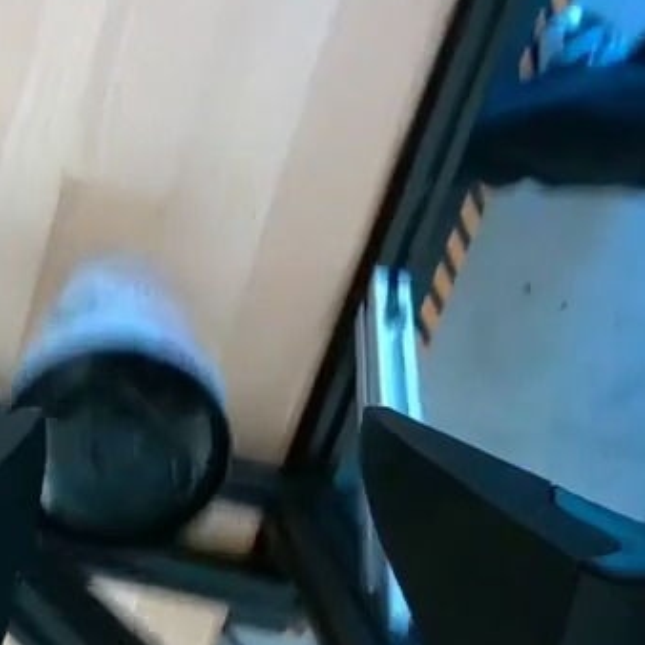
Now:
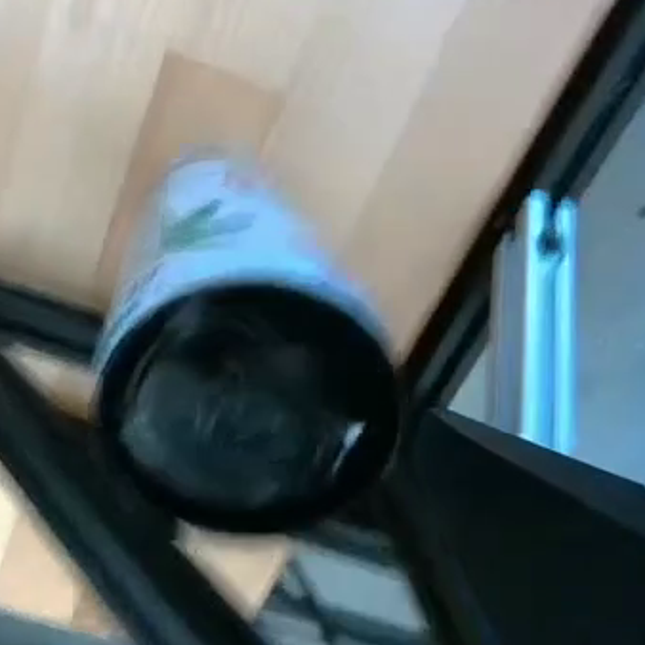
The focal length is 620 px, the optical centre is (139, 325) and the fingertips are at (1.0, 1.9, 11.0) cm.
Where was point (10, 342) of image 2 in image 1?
out of view
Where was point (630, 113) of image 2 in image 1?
[449, 204]
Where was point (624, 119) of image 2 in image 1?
[439, 208]
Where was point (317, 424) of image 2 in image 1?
[174, 451]
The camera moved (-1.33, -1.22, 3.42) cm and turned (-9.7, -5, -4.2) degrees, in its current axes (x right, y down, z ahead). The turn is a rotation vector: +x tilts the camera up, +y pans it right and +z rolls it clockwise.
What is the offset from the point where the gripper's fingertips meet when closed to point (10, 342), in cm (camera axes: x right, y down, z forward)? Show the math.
In image 1: out of view, so can't triangulate
Estimated depth ~ 26.4 cm
Right of the camera = (x - centre x) * depth / focal length = (10 - 139) * 26.4 / 620 = -5.5 cm
Down from the camera = (y - centre y) * depth / focal length = (342 - 325) * 26.4 / 620 = 0.7 cm
From the fingertips = (right, down, depth) - fingertips = (-5.5, 0.7, 26.4) - (1.0, 1.9, 11.0) = (-6.5, -1.2, 15.4) cm
Is that point where the fingertips would close? no
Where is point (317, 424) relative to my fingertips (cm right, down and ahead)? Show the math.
In image 1: (174, 451)
Lens distortion: small
With the camera's turn undone = (174, 451) rotated by (9.7, 5, 4.2) degrees = (222, 349)
Parallax in x = 222 - 317 = -95 px
Pixels from centre = 222 - 139 = 83 px
Depth = (focal length * move right - pixels from centre * move ahead) / parallax = (620 * (-1.33) - 83 * 3.42) / (-95) = (-824.6 - 283.86) / (-95) = -1108.46 / (-95) = 11.7 cm
Right of the camera = (x - centre x) * depth / focal length = (317 - 139) * 11.7 / 620 = 3.4 cm
Down from the camera = (y - centre y) * depth / focal length = (424 - 325) * 11.7 / 620 = 1.9 cm
From the fingertips = (right, down, depth) - fingertips = (3.4, 1.9, 11.7) - (1.0, 1.9, 11.0) = (2.4, 0.0, 0.7) cm
Is that point where the fingertips would close? maybe
